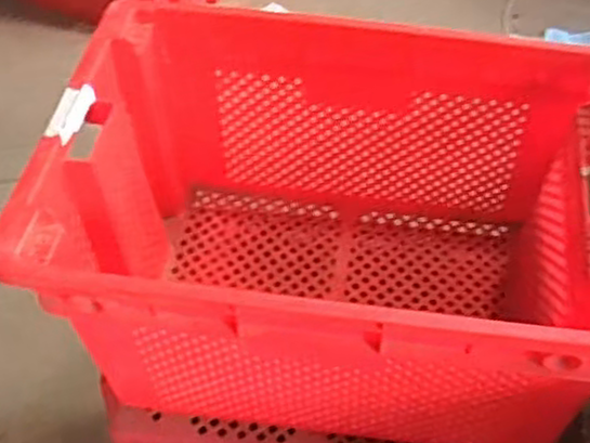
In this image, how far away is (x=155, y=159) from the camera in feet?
3.650

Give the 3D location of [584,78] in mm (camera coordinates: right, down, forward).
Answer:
(344, -169, 933)

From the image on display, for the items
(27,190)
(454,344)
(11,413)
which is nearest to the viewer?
(454,344)

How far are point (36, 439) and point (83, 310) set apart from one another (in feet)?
2.859

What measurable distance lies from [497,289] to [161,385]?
1.522 ft

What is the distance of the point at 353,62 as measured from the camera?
3.343 feet

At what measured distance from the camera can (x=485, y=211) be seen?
3.715 ft

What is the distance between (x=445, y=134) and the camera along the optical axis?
1075 millimetres

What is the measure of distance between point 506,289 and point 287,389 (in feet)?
1.128

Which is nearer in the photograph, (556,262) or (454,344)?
(454,344)

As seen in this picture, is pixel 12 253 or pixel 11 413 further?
pixel 11 413

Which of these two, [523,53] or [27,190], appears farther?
[523,53]

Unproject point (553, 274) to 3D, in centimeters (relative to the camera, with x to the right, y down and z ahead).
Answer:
(29.2, 6.0, 88.6)

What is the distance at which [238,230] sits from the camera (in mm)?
1173

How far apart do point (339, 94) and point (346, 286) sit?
0.860ft

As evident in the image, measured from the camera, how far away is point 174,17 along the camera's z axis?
1.015 meters

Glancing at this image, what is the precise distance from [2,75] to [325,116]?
1.475 m

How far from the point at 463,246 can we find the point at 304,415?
34.6 cm

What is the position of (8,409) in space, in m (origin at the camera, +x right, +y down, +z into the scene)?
(-0.551, 0.365, 1.592)

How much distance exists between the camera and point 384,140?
3.617 feet

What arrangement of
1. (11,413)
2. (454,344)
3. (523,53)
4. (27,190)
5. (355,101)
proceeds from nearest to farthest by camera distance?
(454,344)
(27,190)
(523,53)
(355,101)
(11,413)

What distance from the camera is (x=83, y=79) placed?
0.940 metres

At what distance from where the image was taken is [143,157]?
1.097 meters
